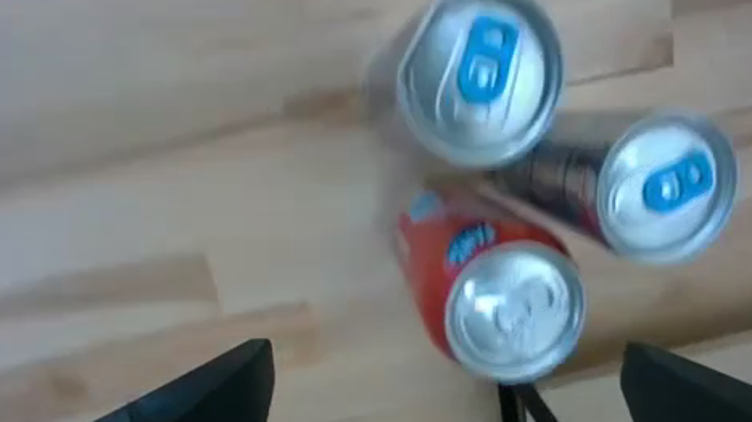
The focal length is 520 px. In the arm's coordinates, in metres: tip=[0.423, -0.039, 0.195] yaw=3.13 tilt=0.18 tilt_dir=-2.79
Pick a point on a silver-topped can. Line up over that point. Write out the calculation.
Silver-topped can: at (464, 81)
Going straight down, the gripper lands at: (362, 209)
Gap right in the picture: about 0.019 m
Gap up in the picture: about 0.060 m
Picture right, in the arm's axes = (cos(yaw), sin(yaw)) = (cos(3.13), sin(3.13)) = (-1.000, 0.012)
Picture up, in the arm's axes = (-sin(yaw), cos(yaw)) = (-0.012, -1.000)
Move = gap right * picture right + gap up * picture up = 0.019 * (-1.000, 0.012) + 0.060 * (-0.012, -1.000) = (-0.020, -0.060) m
New position = tip + move = (0.423, -0.039) + (-0.020, -0.060) = (0.403, -0.099) m
Distance to move = sqrt((-0.020)^2 + (-0.060)^2) = 0.063 m
Already lined up (within 0.02 m)? 0.063 >= 0.02, so no
